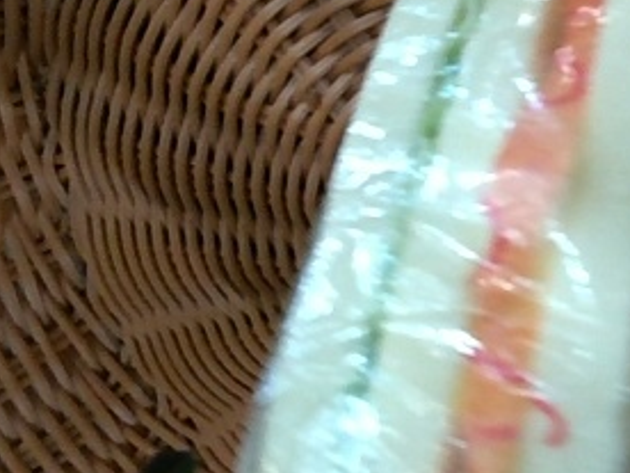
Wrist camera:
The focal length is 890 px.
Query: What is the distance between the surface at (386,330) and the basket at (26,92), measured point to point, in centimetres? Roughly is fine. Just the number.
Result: 14
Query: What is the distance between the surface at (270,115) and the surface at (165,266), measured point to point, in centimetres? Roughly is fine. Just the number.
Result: 5
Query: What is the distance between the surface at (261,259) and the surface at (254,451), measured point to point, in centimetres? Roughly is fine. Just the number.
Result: 10
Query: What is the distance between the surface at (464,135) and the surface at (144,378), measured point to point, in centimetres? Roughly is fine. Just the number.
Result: 15
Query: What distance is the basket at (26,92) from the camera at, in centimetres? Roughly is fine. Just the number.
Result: 23
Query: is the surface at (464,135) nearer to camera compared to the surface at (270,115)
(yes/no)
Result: Yes
